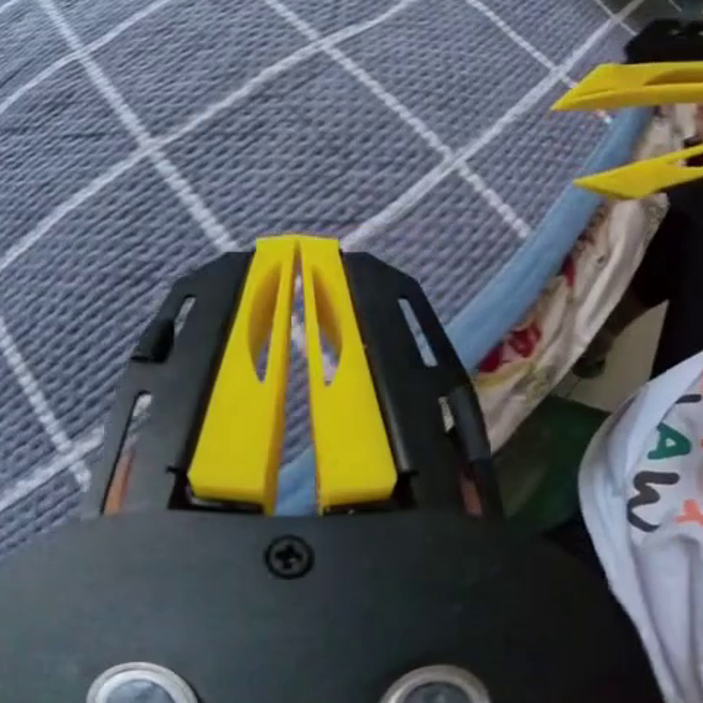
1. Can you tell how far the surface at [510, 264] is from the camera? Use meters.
0.299 m
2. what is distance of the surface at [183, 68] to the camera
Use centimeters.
28.1 cm
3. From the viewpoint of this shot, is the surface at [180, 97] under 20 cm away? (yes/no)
no
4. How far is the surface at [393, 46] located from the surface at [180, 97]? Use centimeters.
20.2 cm
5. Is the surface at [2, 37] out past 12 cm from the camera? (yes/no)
yes
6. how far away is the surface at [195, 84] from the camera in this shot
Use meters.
0.282 m
